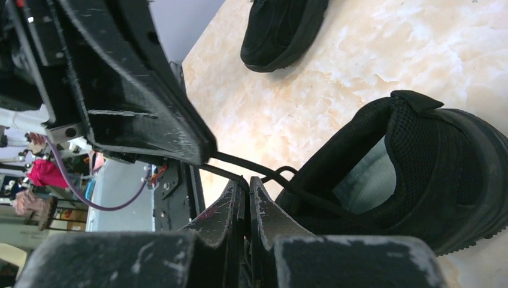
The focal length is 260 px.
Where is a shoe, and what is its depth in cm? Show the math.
Location: (284, 20)
Opposite edges: (245, 36), (316, 36)
Size in the image = 316 - 245 = 71 px
Physical size ≈ 9.4 cm
Depth = focal length * physical size / size in the image = 260 * 9.4 / 71 = 34.4 cm
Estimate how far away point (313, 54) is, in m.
0.34
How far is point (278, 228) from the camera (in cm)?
7.7
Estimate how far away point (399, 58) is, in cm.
25.3
